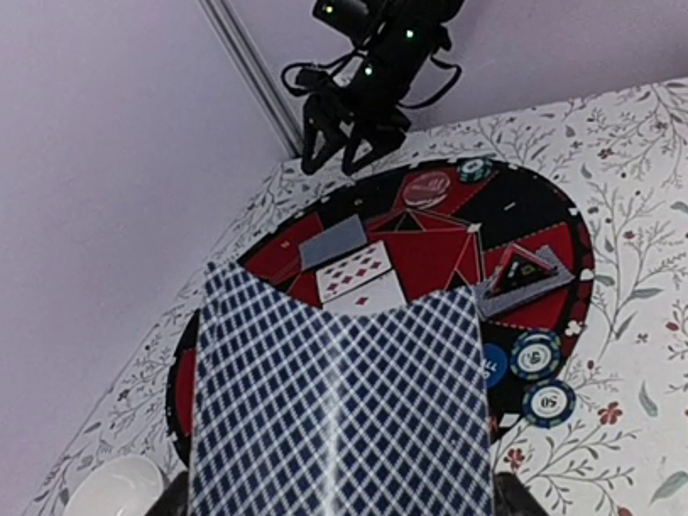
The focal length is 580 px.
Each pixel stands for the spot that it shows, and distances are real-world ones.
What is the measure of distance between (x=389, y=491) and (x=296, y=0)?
854mm

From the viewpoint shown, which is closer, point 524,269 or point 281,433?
point 281,433

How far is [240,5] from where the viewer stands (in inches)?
34.15

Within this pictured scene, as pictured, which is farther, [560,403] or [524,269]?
[524,269]

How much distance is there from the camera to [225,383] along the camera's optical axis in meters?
0.10

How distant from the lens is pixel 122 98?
73.1cm

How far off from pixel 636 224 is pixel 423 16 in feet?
0.91

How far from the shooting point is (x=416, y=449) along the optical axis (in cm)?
9.6

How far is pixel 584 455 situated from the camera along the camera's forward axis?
35.2cm

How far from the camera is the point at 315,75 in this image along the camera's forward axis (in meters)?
0.63

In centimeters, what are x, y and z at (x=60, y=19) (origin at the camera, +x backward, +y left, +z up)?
(-64.7, 37.5, 30.5)

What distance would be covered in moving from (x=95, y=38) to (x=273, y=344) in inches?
28.99

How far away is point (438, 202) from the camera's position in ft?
2.18

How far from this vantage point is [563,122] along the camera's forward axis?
667 millimetres

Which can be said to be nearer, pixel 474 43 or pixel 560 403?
pixel 560 403

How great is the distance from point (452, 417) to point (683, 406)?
0.33 m

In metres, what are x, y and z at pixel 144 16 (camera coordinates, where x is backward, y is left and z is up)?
(-0.763, 0.297, 0.352)

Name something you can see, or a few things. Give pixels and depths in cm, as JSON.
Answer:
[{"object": "round mat", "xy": [541, 212], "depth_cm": 56.2}, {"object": "white bowl", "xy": [112, 511], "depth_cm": 45.6}]
